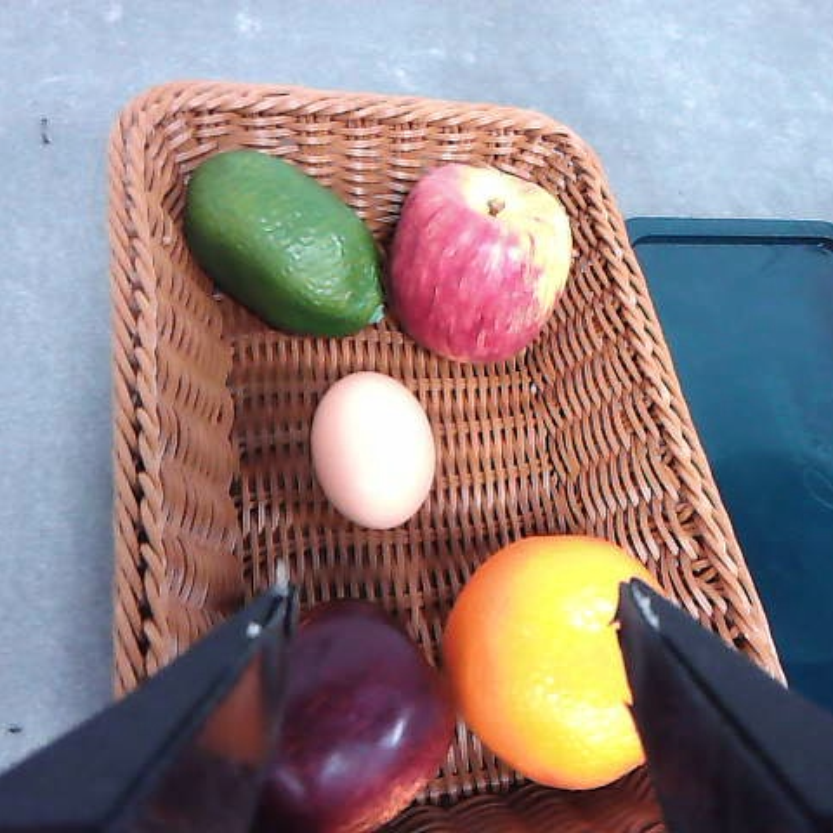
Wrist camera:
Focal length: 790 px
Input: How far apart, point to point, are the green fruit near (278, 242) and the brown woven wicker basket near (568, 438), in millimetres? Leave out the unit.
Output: 138
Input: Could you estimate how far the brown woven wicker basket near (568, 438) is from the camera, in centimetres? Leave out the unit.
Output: 32.7
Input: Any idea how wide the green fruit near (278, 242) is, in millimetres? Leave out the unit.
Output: 55
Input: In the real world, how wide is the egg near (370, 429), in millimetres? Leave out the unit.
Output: 44
